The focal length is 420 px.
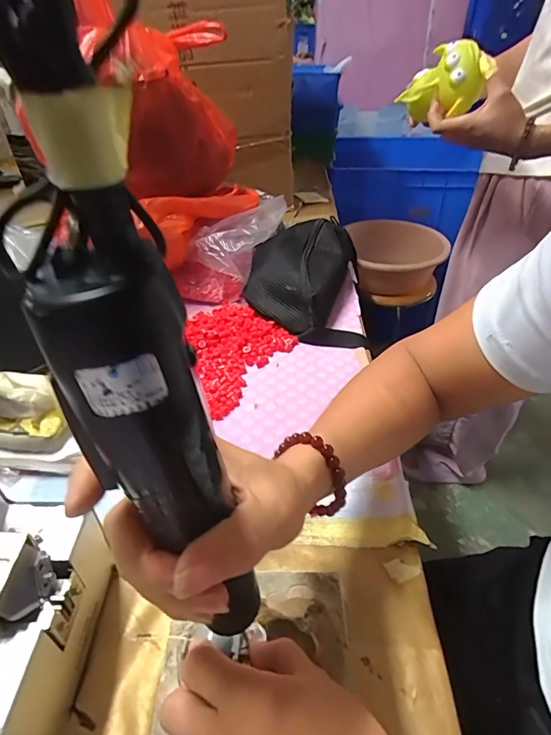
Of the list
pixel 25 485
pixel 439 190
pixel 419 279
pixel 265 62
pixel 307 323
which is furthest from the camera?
pixel 439 190

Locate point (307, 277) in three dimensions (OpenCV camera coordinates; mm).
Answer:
(44, -122, 574)

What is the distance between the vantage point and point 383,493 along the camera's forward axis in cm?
37.9

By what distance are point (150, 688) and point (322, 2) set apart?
7.497 ft

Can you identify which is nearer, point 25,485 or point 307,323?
point 25,485

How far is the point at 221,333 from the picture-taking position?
56.7 centimetres

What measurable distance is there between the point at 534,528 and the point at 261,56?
1.323m

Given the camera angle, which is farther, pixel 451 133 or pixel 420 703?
pixel 451 133

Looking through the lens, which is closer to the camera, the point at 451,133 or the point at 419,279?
the point at 451,133

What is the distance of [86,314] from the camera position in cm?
10.2

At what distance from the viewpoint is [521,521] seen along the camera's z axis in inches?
45.47

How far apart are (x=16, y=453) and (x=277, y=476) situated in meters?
0.330

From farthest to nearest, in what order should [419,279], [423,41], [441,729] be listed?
[423,41]
[419,279]
[441,729]

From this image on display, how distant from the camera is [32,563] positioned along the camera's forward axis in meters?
0.251

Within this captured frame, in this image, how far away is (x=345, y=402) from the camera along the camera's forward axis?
316 millimetres

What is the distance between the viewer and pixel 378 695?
26.6 centimetres

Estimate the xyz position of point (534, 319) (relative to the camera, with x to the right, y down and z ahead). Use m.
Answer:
(0.158, -0.029, 0.257)

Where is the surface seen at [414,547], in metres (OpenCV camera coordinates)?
(0.114, 0.147, 0.344)

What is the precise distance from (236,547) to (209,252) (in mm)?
526

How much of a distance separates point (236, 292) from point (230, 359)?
0.158 m

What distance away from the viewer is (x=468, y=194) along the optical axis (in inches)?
55.50

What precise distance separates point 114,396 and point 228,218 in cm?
58.4

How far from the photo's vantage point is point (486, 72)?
579mm
